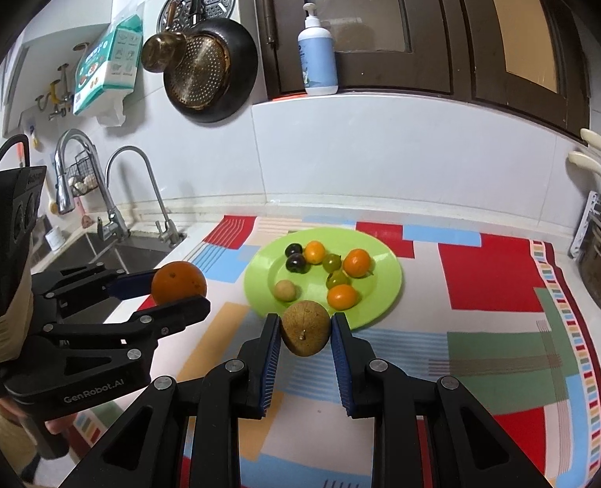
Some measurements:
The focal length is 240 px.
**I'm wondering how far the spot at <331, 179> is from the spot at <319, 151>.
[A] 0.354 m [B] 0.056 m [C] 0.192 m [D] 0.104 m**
[B] 0.056 m

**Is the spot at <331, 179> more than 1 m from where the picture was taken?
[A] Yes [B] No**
[B] No

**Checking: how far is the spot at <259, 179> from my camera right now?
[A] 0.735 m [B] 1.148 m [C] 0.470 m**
[C] 0.470 m

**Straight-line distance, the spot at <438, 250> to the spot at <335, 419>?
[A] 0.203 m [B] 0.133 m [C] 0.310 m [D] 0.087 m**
[C] 0.310 m

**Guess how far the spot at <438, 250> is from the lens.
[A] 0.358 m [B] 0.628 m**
[A] 0.358 m

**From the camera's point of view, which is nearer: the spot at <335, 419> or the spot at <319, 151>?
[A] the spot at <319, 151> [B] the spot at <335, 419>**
[B] the spot at <335, 419>

